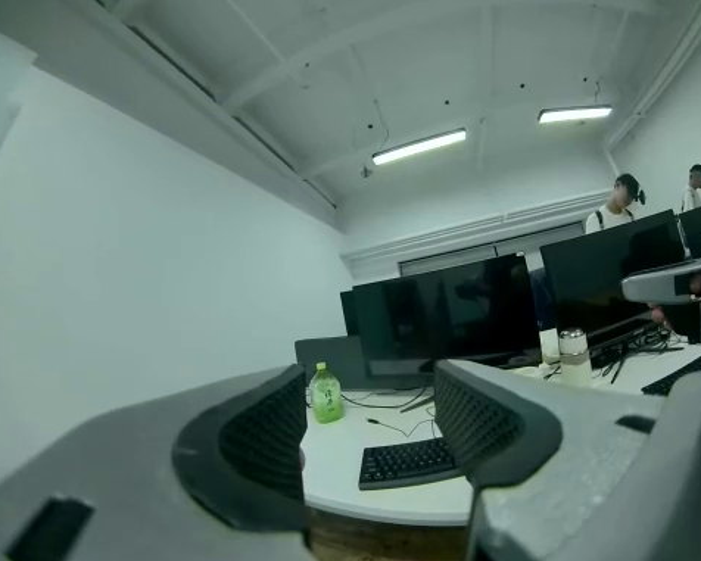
Estimate the distance between the camera and the surface at (234, 367). (Unit: metres)
1.60
Does the surface at (417, 248) appear closer to the camera than the surface at (439, 140) in this picture? Write 1 for yes and 0 for no.
0
What's the z-distance of the surface at (514, 121) from the camera (metres)?
2.27
